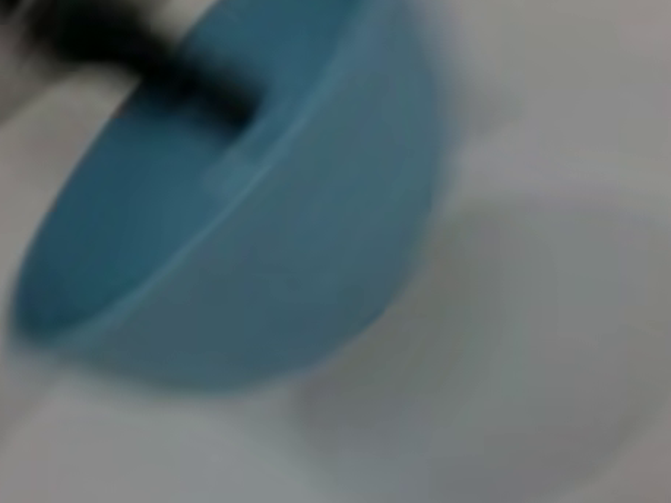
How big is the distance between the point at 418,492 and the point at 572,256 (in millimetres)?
120

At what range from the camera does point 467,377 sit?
0.349m

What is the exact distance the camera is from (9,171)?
646 mm

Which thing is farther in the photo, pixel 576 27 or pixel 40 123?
pixel 40 123

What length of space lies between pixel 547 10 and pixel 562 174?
5.24 inches

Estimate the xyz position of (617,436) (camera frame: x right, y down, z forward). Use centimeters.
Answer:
(9.6, 6.3, 30.1)

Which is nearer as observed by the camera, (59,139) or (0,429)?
(0,429)

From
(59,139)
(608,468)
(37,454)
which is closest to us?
(608,468)

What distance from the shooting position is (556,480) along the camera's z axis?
298 mm

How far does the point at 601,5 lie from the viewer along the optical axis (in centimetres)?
47.3

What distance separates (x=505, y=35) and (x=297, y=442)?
26.5 cm

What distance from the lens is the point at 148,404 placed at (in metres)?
0.418

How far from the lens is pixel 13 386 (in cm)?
47.8

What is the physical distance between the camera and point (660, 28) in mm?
439

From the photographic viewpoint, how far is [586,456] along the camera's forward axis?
0.300 metres

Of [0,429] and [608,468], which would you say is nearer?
[608,468]

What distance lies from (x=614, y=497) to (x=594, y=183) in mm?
154

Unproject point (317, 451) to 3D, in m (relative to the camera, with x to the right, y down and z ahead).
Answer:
(-0.007, 0.080, 0.352)

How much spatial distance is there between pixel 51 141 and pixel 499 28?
331 mm

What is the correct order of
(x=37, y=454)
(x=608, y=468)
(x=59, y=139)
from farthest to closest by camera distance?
(x=59, y=139), (x=37, y=454), (x=608, y=468)

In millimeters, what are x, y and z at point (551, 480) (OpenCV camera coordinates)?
(74, 78, 299)

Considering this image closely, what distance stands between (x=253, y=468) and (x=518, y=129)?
20.9 centimetres

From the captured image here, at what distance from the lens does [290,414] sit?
371 mm
